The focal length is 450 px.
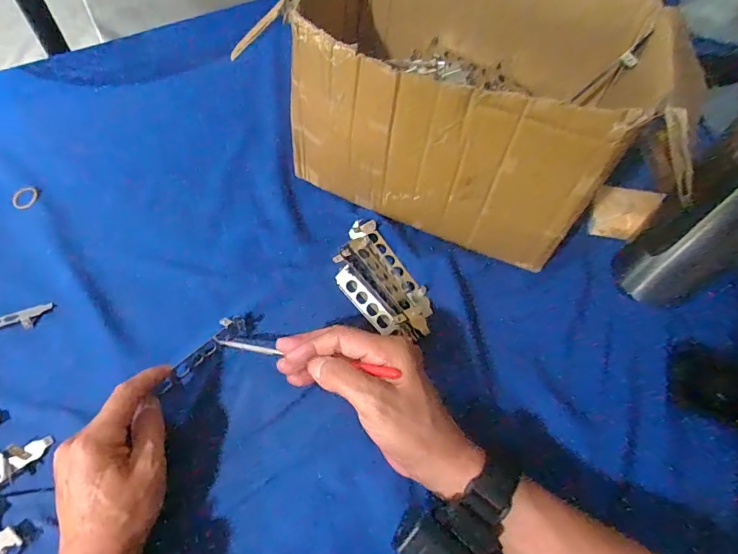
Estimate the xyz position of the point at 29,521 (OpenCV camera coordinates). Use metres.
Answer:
(-0.263, 0.189, 0.326)

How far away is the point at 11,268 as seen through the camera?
1.430 ft

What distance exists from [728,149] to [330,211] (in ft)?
1.114

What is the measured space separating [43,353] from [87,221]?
6.18 inches

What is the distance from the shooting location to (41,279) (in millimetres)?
432

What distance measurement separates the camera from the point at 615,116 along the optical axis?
0.321 m

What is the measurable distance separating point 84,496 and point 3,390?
0.583 ft

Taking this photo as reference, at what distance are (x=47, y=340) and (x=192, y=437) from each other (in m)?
0.184

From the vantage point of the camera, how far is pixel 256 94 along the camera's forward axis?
0.615 metres

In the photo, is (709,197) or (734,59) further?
(734,59)

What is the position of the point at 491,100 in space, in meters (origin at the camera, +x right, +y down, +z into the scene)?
(0.087, -0.130, 0.333)

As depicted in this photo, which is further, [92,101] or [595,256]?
[92,101]

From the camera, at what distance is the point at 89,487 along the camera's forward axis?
0.282 meters

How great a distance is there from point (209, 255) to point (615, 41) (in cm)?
44.5

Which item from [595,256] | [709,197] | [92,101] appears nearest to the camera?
[709,197]

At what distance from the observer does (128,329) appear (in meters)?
0.415

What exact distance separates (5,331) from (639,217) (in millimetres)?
636

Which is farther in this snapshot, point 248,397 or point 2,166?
point 2,166

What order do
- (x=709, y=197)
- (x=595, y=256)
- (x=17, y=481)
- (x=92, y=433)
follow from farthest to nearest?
1. (x=595, y=256)
2. (x=709, y=197)
3. (x=17, y=481)
4. (x=92, y=433)

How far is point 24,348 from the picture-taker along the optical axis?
0.397 metres

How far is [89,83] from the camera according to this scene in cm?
62.6

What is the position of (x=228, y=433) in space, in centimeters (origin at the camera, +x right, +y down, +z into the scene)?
(-11.9, 13.0, 36.9)

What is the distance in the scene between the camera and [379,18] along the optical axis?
50.9 centimetres
